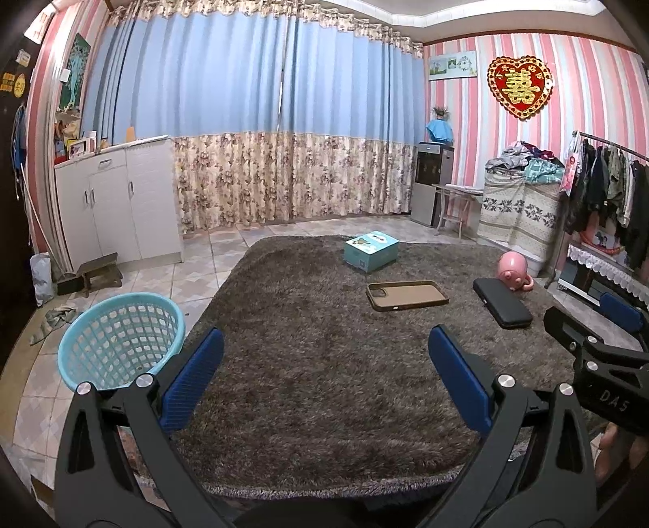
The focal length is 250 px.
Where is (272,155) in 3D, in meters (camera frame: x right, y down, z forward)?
(-0.494, -0.997, 2.249)

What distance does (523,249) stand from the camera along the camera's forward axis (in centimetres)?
165.6

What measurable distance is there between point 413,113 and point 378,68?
74.2 centimetres

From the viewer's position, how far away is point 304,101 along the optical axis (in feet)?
7.08

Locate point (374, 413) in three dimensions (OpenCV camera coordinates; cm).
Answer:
(5.1, 15.7, 21.7)

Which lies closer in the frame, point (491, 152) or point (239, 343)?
point (239, 343)

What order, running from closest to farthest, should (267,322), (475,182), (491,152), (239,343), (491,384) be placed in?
(491,384)
(239,343)
(267,322)
(491,152)
(475,182)

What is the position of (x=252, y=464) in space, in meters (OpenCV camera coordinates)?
(-0.061, 0.176, 0.154)

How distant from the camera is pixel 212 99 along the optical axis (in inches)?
69.35

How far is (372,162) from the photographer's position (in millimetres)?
2754

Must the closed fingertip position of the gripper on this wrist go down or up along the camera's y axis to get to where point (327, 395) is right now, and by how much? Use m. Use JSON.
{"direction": "down", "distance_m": 0.110}

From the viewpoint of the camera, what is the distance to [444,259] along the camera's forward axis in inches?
22.23

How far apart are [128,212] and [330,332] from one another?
172.1cm

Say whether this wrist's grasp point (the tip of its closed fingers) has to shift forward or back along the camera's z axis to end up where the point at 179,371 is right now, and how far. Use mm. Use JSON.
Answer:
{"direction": "back", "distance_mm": 60}

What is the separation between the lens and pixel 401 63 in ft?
7.75

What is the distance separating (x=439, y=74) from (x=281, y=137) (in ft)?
7.56

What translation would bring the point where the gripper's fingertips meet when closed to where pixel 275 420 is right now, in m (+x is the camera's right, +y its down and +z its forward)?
(-0.047, 0.122, 0.073)

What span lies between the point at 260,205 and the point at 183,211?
0.77 m

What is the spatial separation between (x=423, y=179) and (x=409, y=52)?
1.83 m

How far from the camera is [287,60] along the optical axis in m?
1.89

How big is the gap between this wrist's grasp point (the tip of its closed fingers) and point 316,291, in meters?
0.30

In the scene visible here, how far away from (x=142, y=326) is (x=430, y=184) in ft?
9.97

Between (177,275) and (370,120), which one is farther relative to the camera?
(370,120)

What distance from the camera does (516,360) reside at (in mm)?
256

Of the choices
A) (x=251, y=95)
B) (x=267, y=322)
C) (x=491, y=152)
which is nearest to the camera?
(x=267, y=322)

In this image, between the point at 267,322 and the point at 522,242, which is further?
the point at 522,242

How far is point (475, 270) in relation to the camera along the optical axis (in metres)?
0.52
